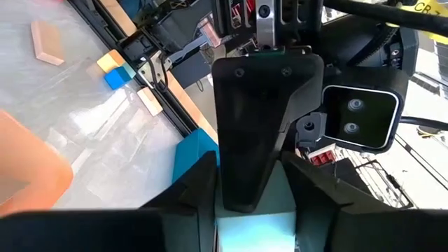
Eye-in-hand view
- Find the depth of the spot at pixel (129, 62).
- roughly 18.3 inches
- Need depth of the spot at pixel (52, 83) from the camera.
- roughly 12.4 inches
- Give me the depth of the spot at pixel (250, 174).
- roughly 3.5 inches
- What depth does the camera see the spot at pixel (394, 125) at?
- roughly 5.6 inches
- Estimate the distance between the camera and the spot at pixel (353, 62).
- roughly 6.4 inches
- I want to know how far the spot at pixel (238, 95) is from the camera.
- roughly 4.6 inches
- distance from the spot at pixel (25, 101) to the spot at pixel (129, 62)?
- roughly 8.8 inches
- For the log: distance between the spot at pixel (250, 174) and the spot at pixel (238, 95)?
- roughly 1.8 inches
